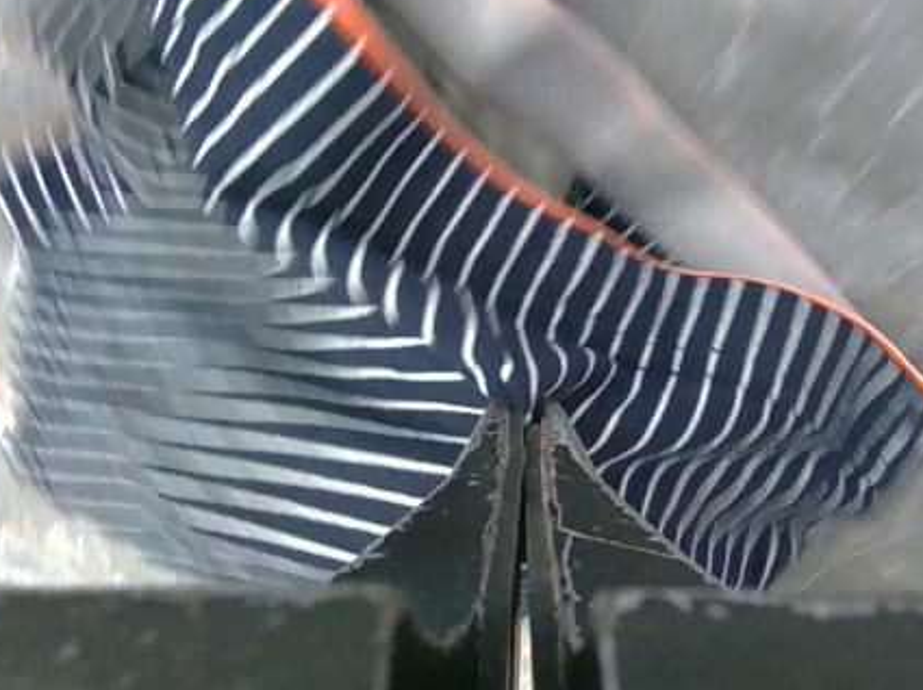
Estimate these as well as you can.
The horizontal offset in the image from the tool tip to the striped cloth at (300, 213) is 4 centimeters to the left.
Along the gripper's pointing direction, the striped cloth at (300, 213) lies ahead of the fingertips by 4 centimeters.
